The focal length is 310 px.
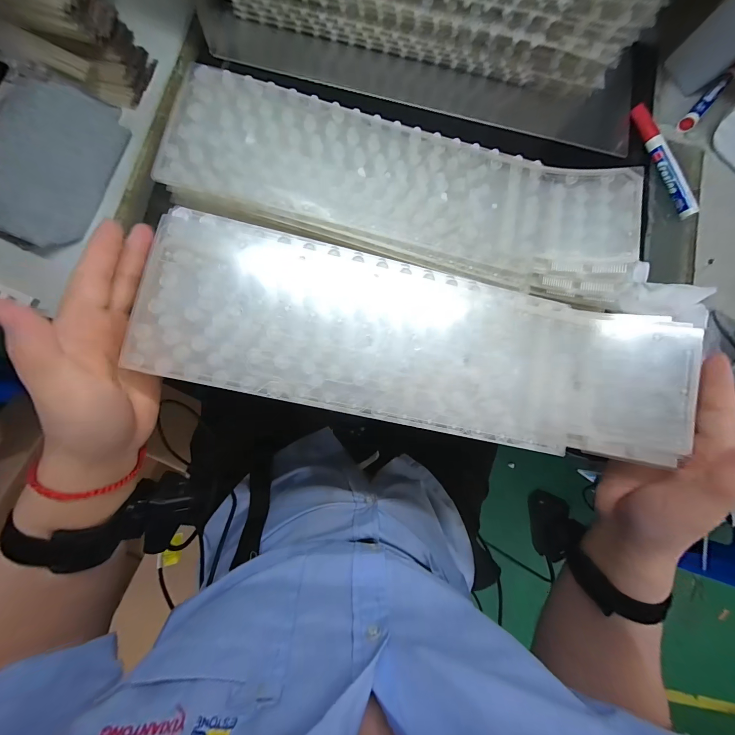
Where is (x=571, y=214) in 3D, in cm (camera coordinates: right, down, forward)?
(18.7, -14.0, 28.7)

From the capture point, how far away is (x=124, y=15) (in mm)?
317

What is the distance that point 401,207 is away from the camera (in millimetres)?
271

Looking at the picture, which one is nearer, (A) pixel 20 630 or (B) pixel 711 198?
(A) pixel 20 630

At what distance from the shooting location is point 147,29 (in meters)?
0.323

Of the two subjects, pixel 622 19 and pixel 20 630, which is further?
pixel 622 19

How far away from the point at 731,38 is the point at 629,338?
401mm

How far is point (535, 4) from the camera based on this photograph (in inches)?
11.31

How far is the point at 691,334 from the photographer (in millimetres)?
231

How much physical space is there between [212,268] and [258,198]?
7.9cm

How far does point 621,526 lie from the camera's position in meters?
0.245

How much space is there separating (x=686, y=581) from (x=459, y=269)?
1.789 m

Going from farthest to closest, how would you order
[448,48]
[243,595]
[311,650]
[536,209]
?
[448,48]
[536,209]
[243,595]
[311,650]

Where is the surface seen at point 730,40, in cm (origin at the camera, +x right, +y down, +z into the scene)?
(39.9, -36.0, 34.3)

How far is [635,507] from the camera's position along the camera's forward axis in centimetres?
23.4

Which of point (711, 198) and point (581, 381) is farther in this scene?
point (711, 198)

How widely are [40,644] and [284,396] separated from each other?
0.822 ft

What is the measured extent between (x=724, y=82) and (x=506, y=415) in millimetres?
519

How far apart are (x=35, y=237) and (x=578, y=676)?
2.022 ft

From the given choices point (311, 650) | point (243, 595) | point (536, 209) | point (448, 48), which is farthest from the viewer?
point (448, 48)

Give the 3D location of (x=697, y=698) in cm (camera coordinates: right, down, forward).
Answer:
(137.1, 137.7, 129.7)

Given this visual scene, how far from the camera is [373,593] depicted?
0.255 metres

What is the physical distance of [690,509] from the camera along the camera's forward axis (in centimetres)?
20.0
